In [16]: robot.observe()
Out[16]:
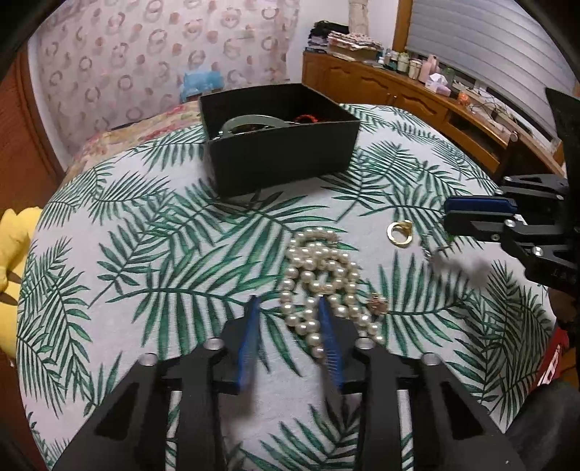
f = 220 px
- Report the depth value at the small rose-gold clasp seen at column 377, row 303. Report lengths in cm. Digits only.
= 12.8
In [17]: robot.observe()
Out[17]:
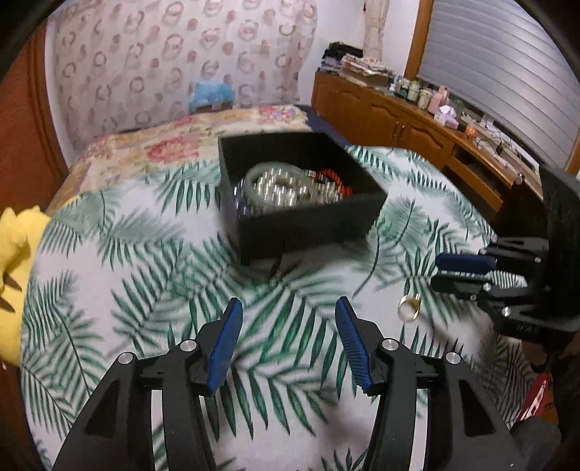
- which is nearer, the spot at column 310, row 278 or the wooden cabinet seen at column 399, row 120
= spot at column 310, row 278
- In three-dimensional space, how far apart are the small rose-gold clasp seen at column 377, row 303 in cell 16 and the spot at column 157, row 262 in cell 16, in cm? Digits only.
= 15.3
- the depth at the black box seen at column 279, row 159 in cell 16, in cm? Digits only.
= 16.6
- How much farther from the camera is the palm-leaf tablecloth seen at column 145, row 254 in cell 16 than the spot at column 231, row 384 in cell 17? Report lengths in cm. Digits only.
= 2.1
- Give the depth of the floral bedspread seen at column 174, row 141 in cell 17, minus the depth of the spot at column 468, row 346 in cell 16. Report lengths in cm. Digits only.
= 77.2
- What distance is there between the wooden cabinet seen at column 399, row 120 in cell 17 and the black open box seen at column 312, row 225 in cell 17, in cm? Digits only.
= 143.2
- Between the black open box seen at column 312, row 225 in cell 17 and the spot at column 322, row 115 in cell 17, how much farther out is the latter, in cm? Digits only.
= 168.4
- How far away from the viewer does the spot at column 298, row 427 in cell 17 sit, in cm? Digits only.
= 10.9
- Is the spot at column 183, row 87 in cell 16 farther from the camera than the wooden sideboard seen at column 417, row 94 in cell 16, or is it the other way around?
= spot at column 183, row 87 in cell 16
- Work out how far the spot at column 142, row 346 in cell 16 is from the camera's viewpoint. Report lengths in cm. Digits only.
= 10.7
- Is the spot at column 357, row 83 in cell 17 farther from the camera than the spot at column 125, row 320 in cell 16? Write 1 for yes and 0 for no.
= 1
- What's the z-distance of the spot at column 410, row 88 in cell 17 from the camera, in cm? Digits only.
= 120.2
